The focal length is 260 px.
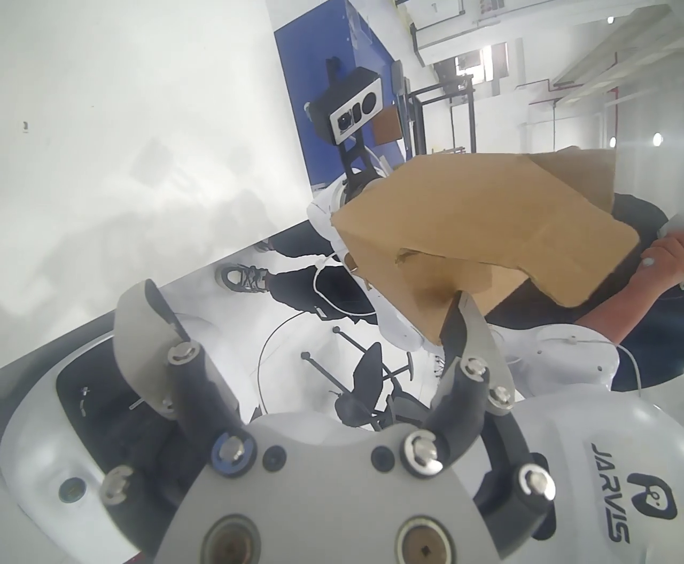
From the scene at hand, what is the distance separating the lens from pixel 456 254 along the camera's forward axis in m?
0.095

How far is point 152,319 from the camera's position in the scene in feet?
0.254

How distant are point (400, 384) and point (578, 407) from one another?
2106mm

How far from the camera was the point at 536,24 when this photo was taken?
3.845 meters

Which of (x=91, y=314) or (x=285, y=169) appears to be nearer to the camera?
(x=91, y=314)

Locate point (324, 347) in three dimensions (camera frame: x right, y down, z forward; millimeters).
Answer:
(-62, 514, 2010)

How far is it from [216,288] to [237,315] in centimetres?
18.5

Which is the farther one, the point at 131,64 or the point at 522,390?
the point at 522,390

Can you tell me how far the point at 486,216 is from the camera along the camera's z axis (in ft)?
0.331

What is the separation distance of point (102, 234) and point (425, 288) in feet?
1.189

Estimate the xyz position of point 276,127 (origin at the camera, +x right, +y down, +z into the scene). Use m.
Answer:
(-0.126, -0.348, 0.567)

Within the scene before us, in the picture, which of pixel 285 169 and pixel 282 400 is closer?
pixel 285 169

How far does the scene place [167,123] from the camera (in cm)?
35.6

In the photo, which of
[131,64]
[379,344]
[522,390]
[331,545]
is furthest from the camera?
[379,344]

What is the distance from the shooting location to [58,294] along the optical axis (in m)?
0.252

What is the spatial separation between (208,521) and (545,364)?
0.459 metres

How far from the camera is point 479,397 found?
0.241ft

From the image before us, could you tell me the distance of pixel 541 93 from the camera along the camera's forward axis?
5081mm

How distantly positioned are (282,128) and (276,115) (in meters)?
0.030

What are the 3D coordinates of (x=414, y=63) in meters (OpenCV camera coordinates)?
(1.616, -4.261, 4.772)

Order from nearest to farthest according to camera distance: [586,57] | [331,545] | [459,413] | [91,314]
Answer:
[331,545], [459,413], [91,314], [586,57]

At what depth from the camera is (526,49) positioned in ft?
15.528

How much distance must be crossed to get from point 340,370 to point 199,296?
4.767 feet
